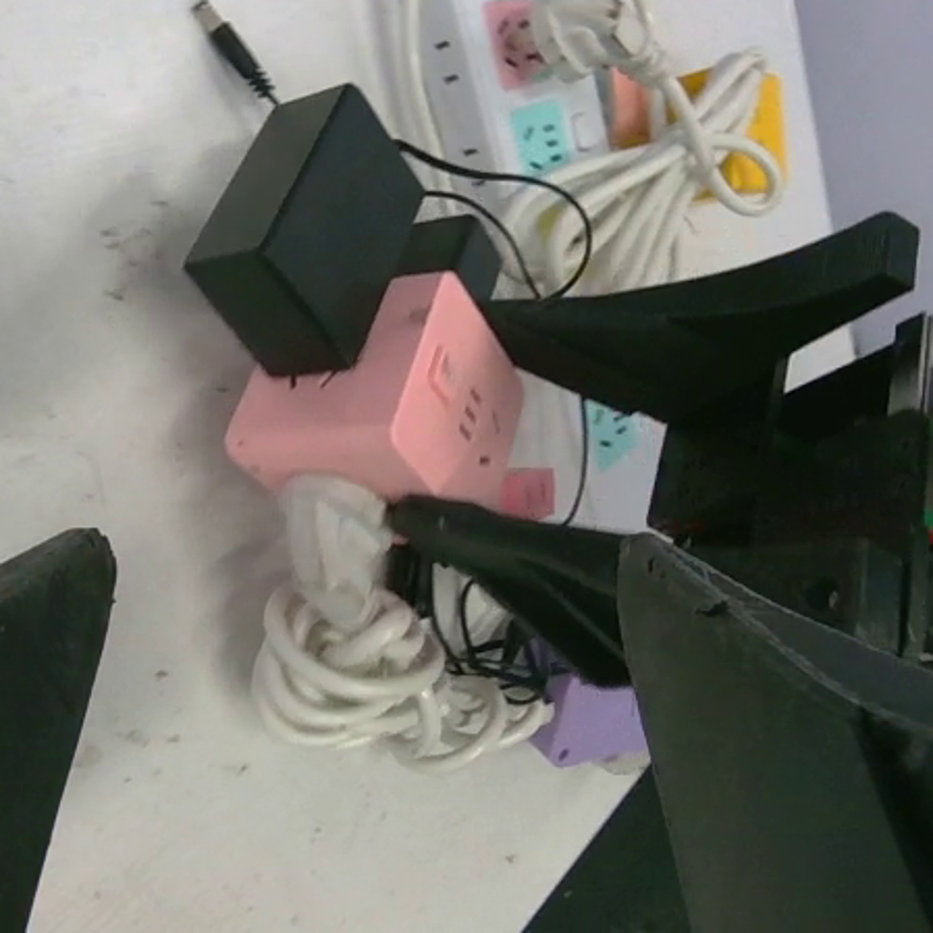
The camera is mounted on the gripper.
how long is the thing, the black adapter located at 289,267
Options: 7.7 centimetres | 5.3 centimetres | 16.2 centimetres | 11.2 centimetres
7.7 centimetres
width of the black adapter located at 289,267?
Options: 3.0 centimetres | 1.1 centimetres | 1.8 centimetres | 5.1 centimetres
5.1 centimetres
Which of the white power strip located at 522,121 or the pink adapter located at 400,424 is the shorter distance from the camera?
Options: the white power strip | the pink adapter
the pink adapter
Depth of the black adapter located at 289,267 from the viewer?
Options: 40.2 centimetres | 126.4 centimetres | 71.3 centimetres | 22.7 centimetres
22.7 centimetres
